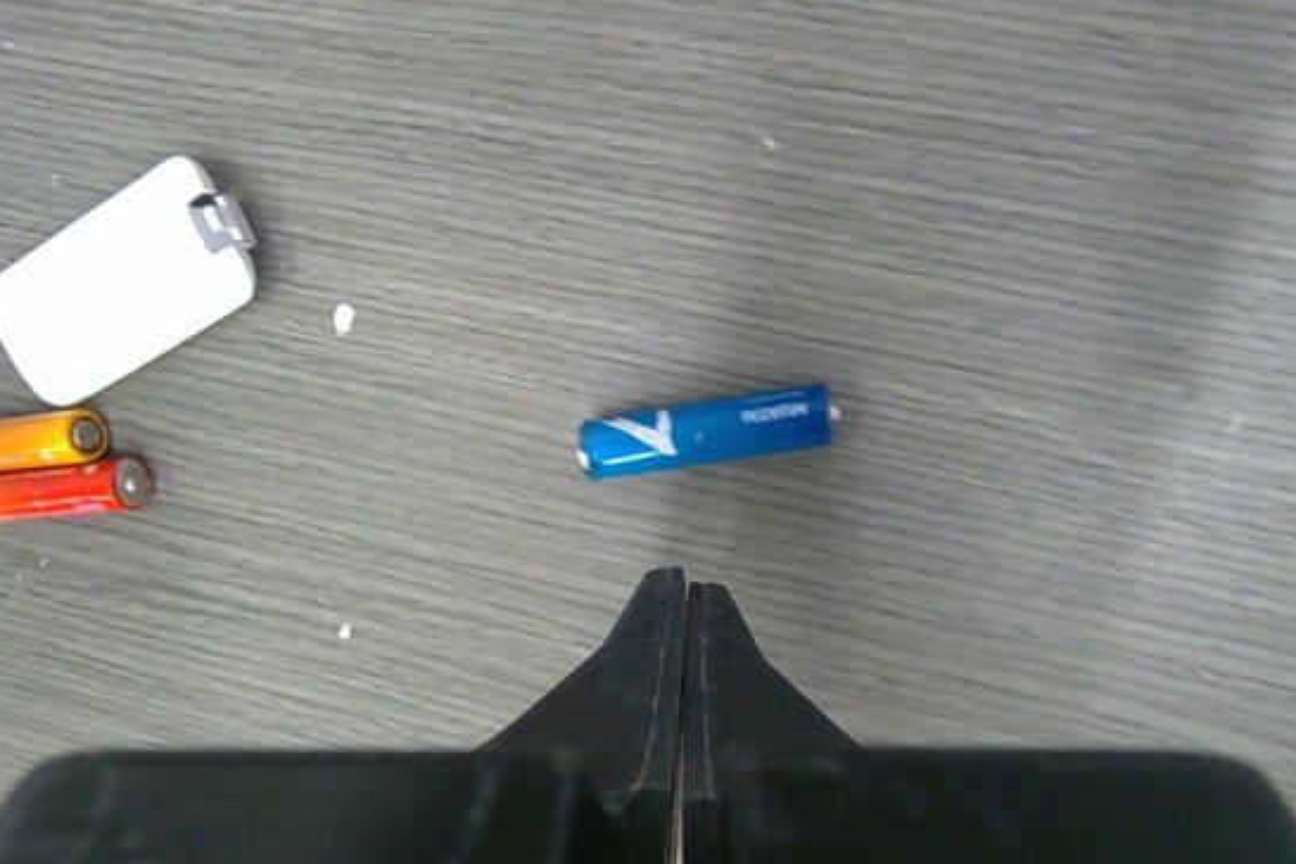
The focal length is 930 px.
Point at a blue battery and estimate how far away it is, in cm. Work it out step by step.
Position in the image: (779, 421)
Opposite edges: (581, 450), (837, 413)
Size in the image = sqrt((837 - 581)^2 + (450 - 413)^2) = 259 px
True size: about 4.2 cm
Depth = focal length * true size / size in the image = 930 * 4.2 / 259 = 15.1 cm
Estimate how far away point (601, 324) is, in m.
0.16
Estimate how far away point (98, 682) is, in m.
0.20
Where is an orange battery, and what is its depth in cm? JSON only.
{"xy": [62, 437], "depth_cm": 17.4}
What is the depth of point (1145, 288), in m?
0.14
